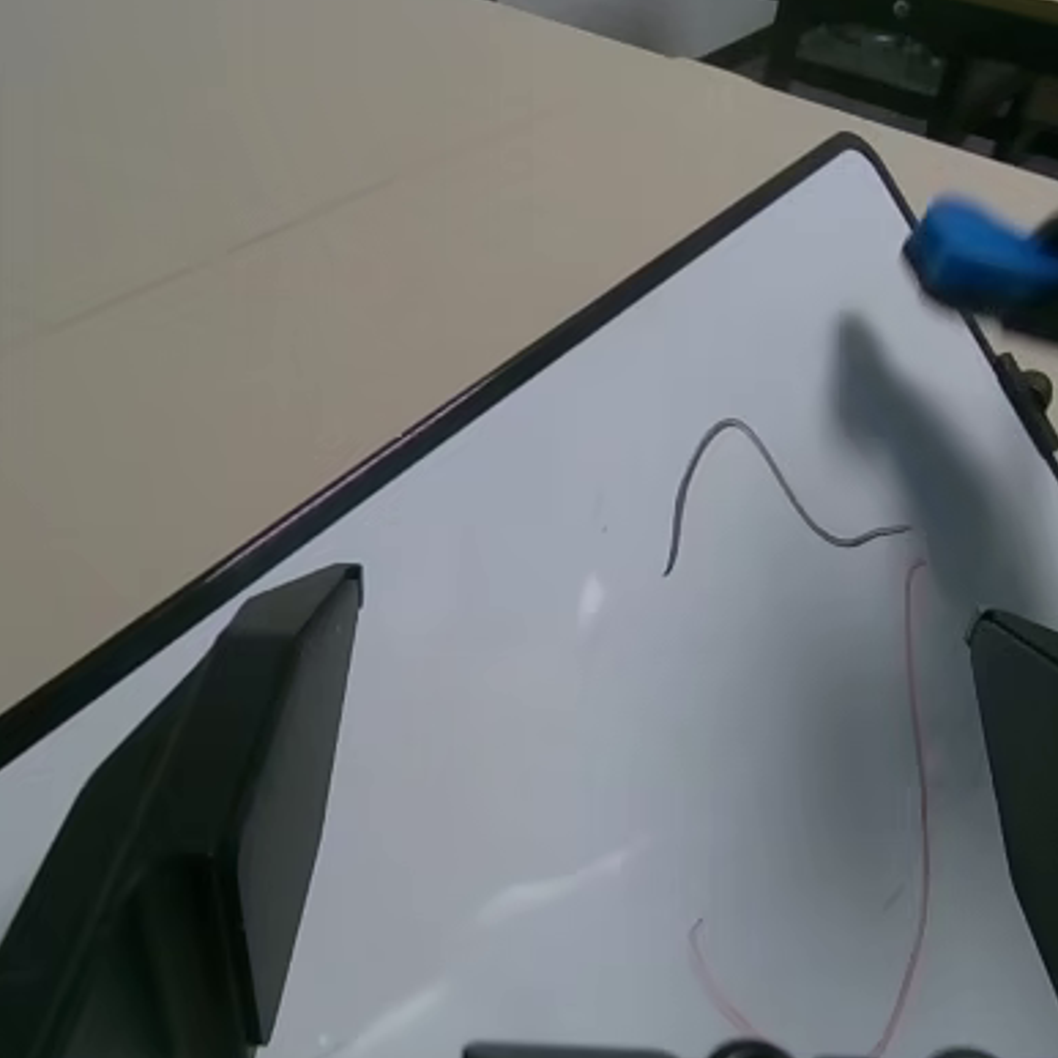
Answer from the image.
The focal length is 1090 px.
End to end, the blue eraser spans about 3.4 centimeters.
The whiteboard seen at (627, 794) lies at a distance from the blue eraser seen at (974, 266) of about 16.0 centimeters.
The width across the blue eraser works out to 2.2 centimeters.
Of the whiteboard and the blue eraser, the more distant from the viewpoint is the blue eraser.
